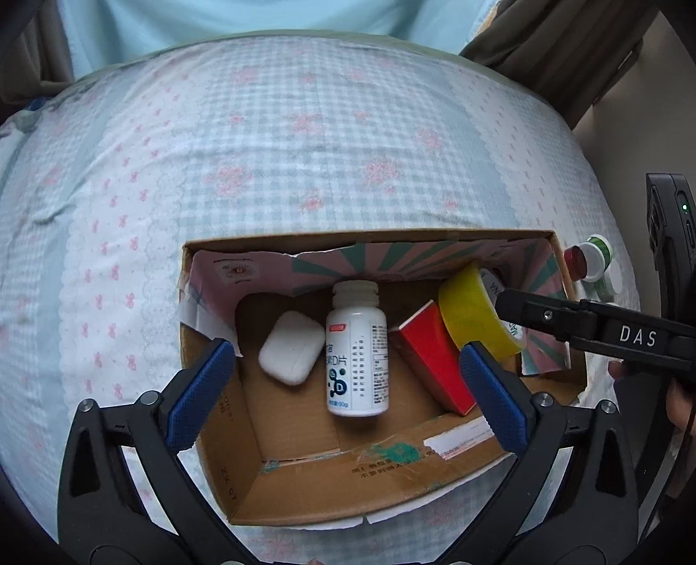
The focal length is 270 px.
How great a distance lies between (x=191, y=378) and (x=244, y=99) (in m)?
0.35

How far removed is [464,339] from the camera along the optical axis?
200 millimetres

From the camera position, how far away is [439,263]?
0.21 m

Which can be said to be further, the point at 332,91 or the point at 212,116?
the point at 332,91

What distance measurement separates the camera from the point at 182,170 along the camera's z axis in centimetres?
24.1

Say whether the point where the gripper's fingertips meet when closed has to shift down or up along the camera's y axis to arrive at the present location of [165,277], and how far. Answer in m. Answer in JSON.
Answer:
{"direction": "up", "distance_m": 0.024}

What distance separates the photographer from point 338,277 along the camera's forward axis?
0.20 meters

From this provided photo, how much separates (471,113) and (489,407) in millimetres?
458

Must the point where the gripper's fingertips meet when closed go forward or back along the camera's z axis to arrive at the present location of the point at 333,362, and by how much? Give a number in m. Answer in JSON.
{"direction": "forward", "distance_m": 0.051}

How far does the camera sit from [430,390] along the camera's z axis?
214mm

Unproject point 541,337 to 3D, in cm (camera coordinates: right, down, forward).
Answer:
(19.8, 7.2, 21.5)

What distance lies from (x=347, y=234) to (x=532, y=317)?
10.9cm

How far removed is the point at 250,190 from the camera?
0.25 metres

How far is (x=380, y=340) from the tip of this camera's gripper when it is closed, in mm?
69

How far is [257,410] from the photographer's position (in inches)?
7.35

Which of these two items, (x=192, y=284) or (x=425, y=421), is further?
(x=425, y=421)

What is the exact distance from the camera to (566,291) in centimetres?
18.7

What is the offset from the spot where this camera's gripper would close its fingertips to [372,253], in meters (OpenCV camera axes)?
(0.016, -0.043, 0.043)

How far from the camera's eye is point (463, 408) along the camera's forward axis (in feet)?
0.62

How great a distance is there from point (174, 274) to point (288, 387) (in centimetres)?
14.3

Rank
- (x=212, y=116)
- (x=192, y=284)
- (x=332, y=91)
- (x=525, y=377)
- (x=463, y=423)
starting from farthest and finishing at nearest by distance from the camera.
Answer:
(x=332, y=91) → (x=212, y=116) → (x=525, y=377) → (x=463, y=423) → (x=192, y=284)

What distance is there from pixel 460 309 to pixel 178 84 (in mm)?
483

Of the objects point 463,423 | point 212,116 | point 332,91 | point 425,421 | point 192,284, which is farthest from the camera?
point 332,91

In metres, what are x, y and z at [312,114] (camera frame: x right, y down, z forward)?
(-0.044, -0.191, 0.297)

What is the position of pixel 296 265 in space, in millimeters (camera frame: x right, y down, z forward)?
(-33, -1, 169)

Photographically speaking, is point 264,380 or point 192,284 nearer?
point 192,284

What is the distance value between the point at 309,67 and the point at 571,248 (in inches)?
18.70
